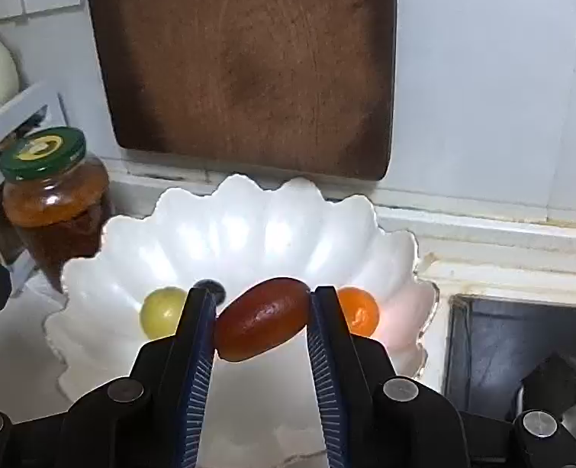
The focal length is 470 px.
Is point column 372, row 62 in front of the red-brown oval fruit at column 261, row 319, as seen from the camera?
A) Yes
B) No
B) No

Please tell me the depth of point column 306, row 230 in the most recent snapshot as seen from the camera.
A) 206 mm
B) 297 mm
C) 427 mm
C) 427 mm

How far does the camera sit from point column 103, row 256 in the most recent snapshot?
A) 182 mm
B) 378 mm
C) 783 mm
B) 378 mm

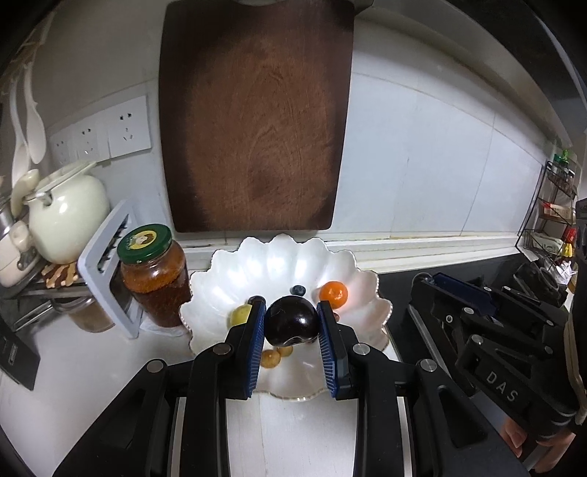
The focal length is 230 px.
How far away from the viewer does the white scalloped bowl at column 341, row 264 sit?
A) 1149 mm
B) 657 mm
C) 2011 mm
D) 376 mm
D) 376 mm

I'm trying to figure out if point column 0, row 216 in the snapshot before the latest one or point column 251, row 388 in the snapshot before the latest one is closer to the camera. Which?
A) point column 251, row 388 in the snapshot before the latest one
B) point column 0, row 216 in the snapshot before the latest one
A) point column 251, row 388 in the snapshot before the latest one

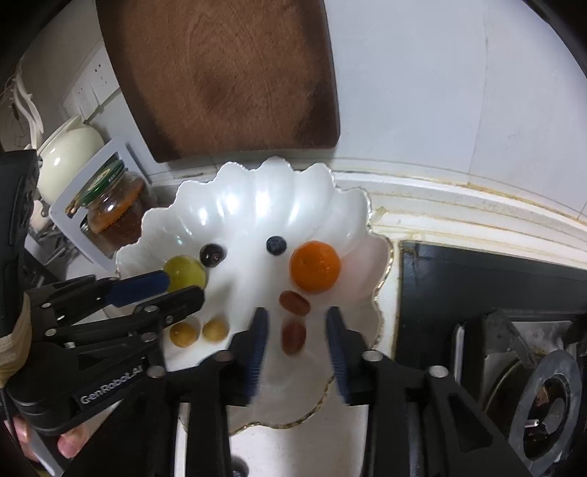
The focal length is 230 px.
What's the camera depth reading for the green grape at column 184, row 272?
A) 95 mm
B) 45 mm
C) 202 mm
C) 202 mm

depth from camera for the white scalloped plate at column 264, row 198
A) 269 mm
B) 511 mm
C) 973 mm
A) 269 mm

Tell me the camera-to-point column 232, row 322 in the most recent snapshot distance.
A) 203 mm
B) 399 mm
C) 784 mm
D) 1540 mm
A) 203 mm

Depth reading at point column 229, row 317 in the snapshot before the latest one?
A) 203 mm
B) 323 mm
B) 323 mm

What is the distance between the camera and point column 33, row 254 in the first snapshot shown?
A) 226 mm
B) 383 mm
B) 383 mm

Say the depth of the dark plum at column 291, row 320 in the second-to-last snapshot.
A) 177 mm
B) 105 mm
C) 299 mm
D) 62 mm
B) 105 mm

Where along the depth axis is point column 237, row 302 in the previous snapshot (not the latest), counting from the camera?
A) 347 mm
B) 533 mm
A) 347 mm

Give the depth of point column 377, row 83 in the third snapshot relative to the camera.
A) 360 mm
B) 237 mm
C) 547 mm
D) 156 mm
D) 156 mm

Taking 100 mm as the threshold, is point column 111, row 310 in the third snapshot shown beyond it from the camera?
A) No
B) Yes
B) Yes

